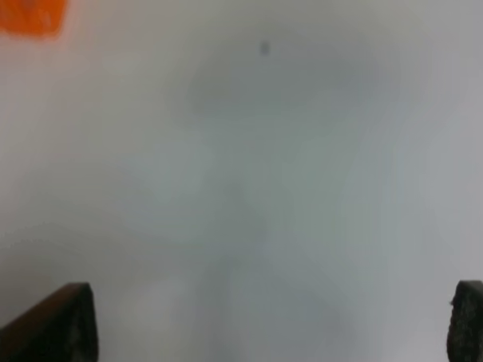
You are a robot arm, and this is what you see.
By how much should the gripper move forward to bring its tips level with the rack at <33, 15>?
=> Around 11.9 in.
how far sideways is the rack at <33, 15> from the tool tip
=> Left: 6.4 in.
